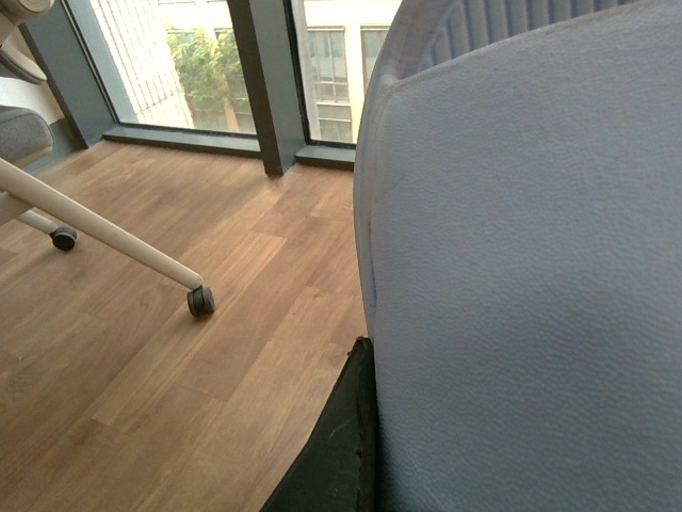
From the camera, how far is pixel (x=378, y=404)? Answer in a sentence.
The camera is 7.5 cm from pixel (x=378, y=404).

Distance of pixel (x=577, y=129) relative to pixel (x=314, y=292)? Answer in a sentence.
It's about 81.7 cm.

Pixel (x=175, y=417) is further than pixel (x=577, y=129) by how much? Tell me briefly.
Roughly 63.0 cm.

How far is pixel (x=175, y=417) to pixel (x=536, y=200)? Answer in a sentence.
My estimate is 74.5 cm.

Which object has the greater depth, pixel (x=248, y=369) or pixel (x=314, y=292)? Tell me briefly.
Probably pixel (x=314, y=292).

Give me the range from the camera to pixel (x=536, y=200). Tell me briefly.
Roughly 6.3 cm.

